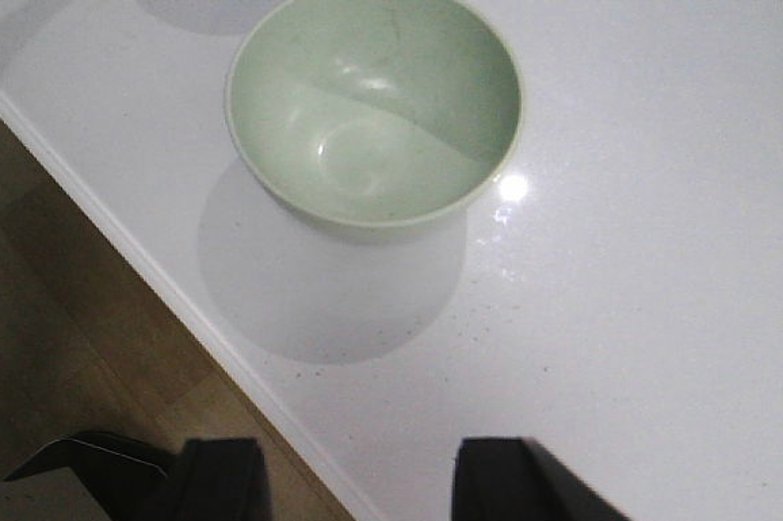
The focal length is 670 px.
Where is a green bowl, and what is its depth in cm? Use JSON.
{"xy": [374, 108], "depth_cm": 35.9}
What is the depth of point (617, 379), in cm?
31.5
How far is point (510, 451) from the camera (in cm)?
10.5
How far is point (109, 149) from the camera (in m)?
0.36
